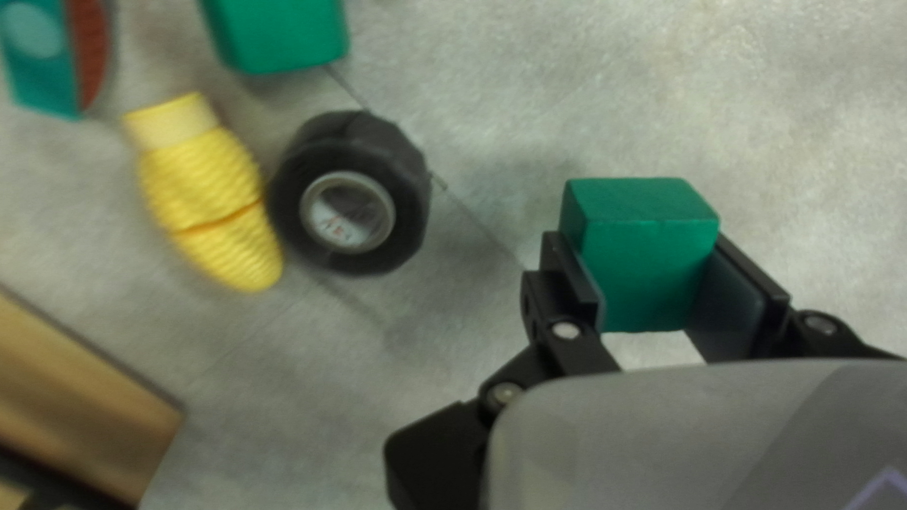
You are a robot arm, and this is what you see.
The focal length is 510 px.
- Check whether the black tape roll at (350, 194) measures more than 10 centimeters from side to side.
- No.
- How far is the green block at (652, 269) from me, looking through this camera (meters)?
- It's 0.144 meters away.
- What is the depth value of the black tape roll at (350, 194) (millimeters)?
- Roughly 168 millimeters from the viewpoint.
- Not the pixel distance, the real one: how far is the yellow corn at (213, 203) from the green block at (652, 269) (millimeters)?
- Around 139 millimeters.
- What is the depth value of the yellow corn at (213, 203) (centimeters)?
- Depth: 16.8 centimeters.
